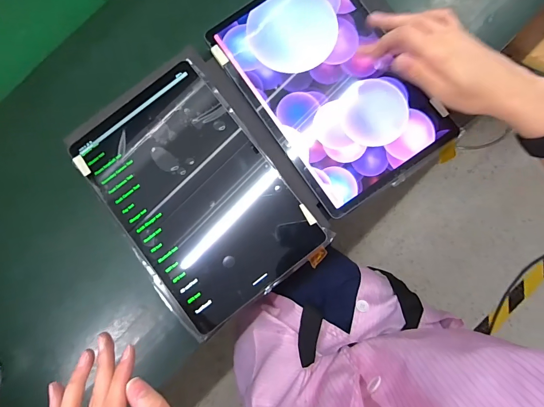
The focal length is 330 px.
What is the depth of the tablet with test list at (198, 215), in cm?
34.7
